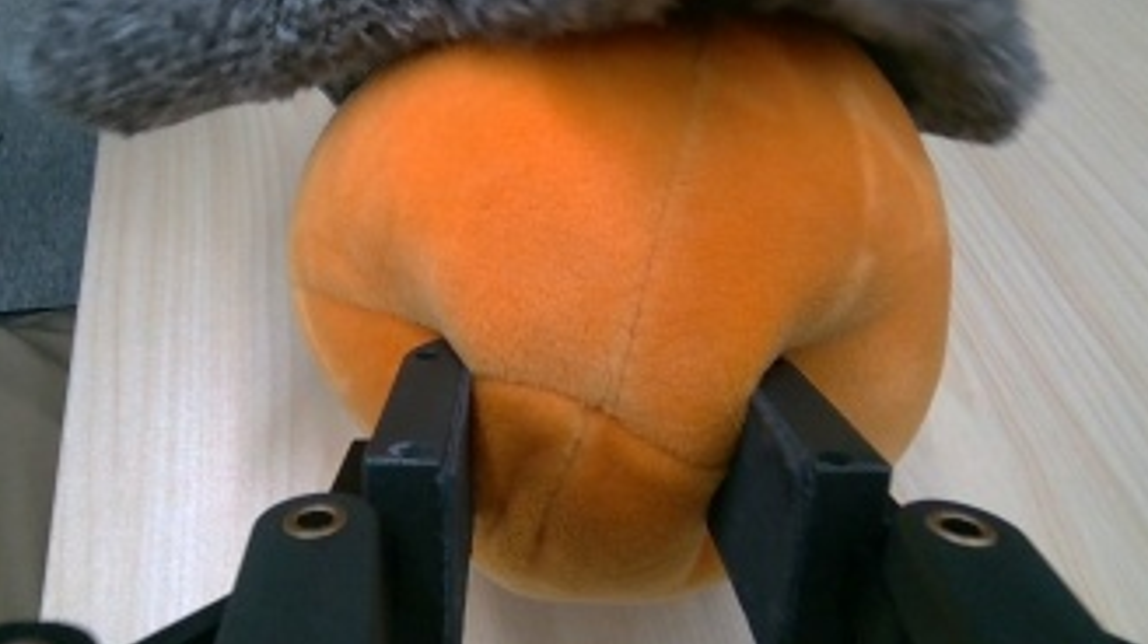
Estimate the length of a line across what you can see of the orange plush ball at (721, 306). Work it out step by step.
True size ≈ 9.1 cm
Edges: (312, 347), (949, 284)
Size in the image = √((949 - 312)² + (347 - 284)²) = 640 px
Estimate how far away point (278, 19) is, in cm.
11.5
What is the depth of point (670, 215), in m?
0.083
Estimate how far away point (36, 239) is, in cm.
105.2
